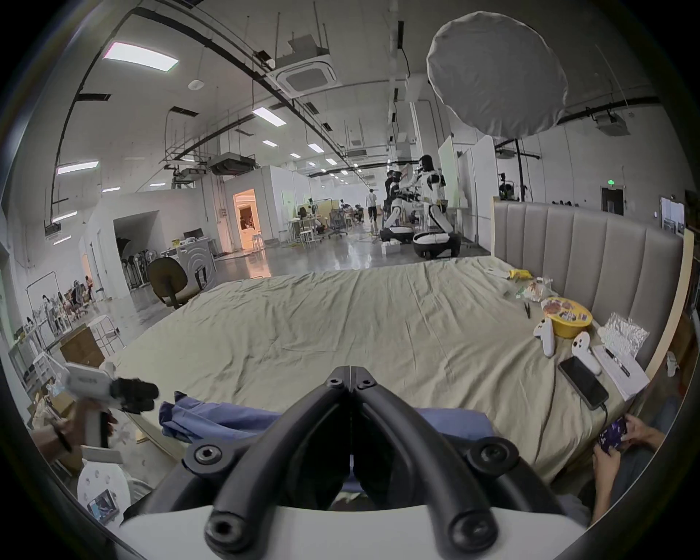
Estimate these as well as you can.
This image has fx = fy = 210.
How far into the scene is the surface at column 361, row 150, counting from the camera?
=> 7.3 metres
distance the surface at column 292, row 164 and the surface at column 433, row 235
=> 7.0 metres
Estimate the real-world distance between the surface at column 232, row 186 and the surface at column 361, row 150.
=> 5.3 metres
